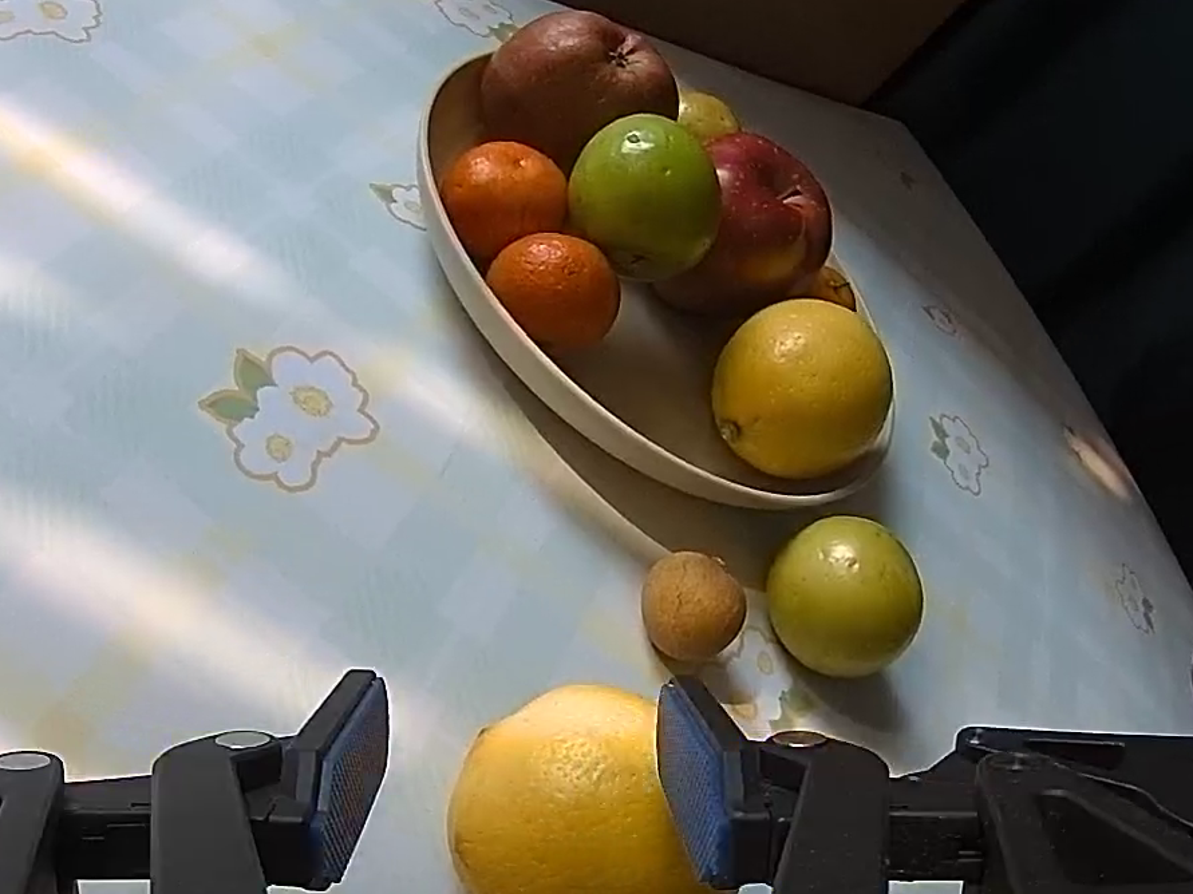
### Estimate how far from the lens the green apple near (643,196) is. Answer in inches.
10.3 in.

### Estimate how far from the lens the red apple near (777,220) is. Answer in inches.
11.6 in.

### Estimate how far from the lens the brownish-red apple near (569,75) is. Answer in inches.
11.6 in.

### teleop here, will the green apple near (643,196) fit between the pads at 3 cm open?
No

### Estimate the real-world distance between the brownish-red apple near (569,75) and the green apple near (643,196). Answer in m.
Estimated: 0.060 m.

